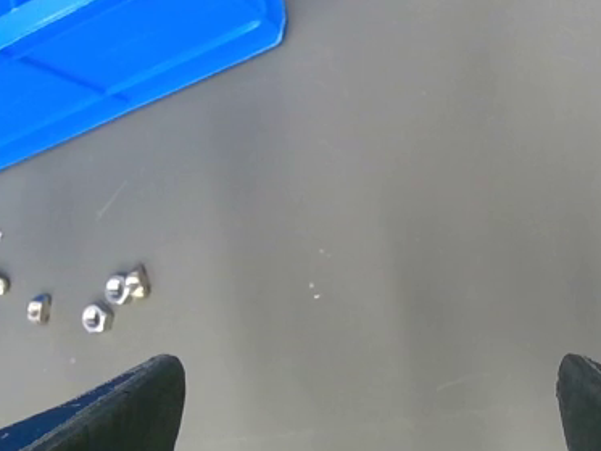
Question: How far is it from the fingertips to the blue tray at (36,13) in m?
Answer: Around 0.165 m to the blue tray at (36,13).

Question: How far is it from the fingertips to the nut at (97,318) in m?
Answer: Around 0.202 m to the nut at (97,318).

